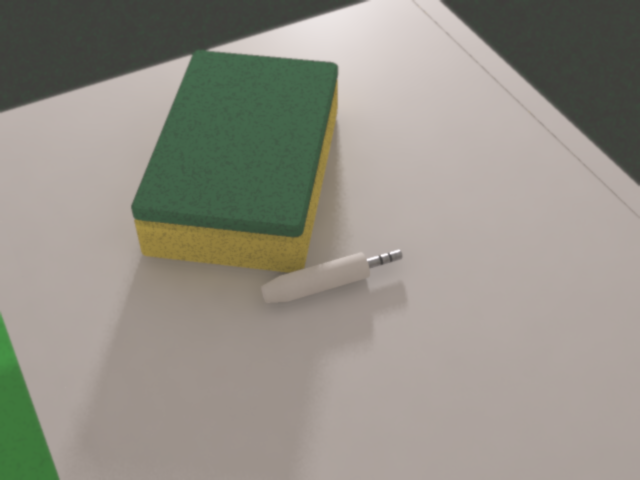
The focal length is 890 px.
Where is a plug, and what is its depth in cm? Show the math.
Position in the image: (324, 276)
Endpoints: (263, 294), (401, 254)
Span in the image = sqrt((401 - 263)**2 + (294 - 254)**2) = 144 px
Physical span ~ 5.1 cm
Distance = focal length * physical span / span in the image = 890 * 5.1 / 144 = 31.5 cm
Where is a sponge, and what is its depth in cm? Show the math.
Position in the image: (239, 162)
Endpoints: (154, 149), (324, 169)
Span in the image = sqrt((324 - 154)**2 + (169 - 149)**2) = 171 px
Physical span ~ 6.2 cm
Distance = focal length * physical span / span in the image = 890 * 6.2 / 171 = 32.3 cm
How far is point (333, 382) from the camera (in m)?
0.29
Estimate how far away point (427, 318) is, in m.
0.30
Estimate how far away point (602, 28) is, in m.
2.64
